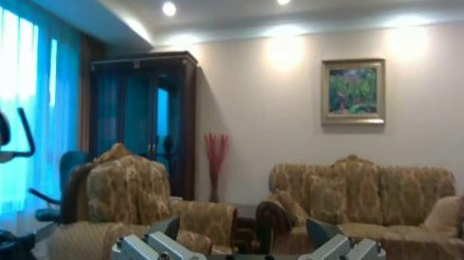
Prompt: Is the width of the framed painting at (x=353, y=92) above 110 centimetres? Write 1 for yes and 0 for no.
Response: 0

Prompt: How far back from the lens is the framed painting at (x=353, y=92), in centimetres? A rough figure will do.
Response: Looks like 355 centimetres.

